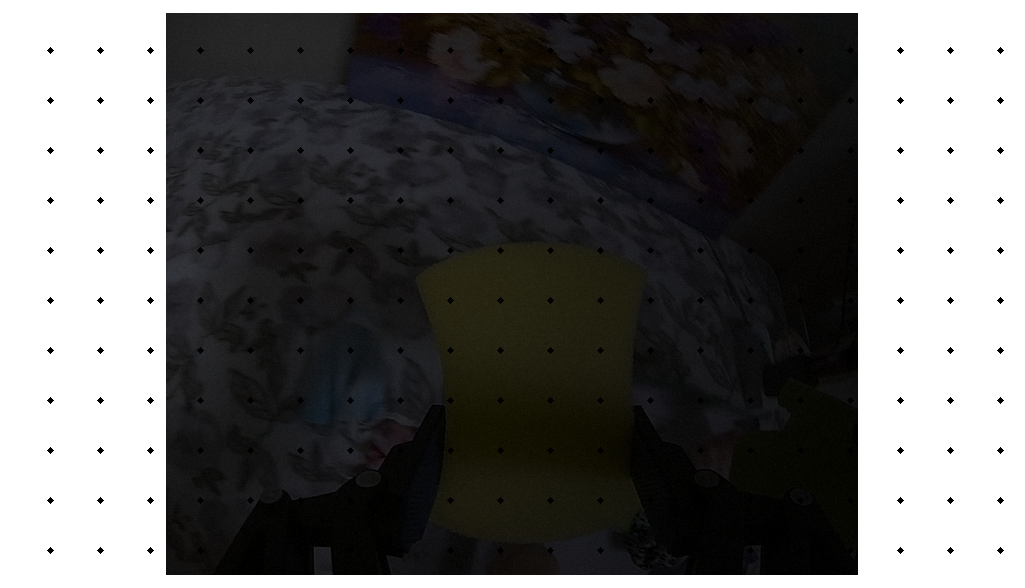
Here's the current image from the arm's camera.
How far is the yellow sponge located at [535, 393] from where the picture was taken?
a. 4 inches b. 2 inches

a.

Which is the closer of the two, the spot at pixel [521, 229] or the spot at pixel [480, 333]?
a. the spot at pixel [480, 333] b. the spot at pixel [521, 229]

a.

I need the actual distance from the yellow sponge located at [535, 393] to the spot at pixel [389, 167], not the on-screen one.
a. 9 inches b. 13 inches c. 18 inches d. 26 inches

b.

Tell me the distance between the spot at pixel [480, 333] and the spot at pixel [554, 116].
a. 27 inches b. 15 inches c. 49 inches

b.

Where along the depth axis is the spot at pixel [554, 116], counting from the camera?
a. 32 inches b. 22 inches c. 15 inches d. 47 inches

c.

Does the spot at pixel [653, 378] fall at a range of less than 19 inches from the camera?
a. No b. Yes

b.

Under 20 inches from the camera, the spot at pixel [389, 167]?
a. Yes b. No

a.

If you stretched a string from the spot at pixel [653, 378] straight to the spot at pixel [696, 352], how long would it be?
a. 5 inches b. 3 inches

b.

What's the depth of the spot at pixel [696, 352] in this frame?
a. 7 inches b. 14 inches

b.

